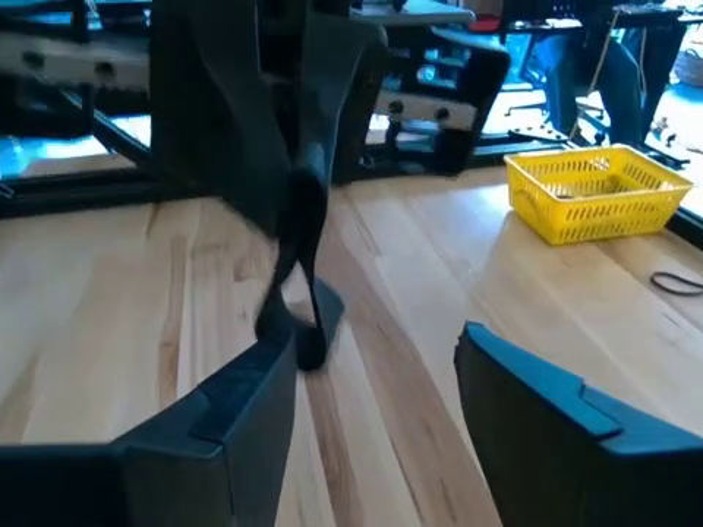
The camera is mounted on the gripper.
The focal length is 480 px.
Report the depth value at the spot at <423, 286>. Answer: 424 millimetres.
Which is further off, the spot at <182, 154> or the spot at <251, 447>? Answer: The spot at <182, 154>.
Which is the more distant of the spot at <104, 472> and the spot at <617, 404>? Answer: The spot at <617, 404>.
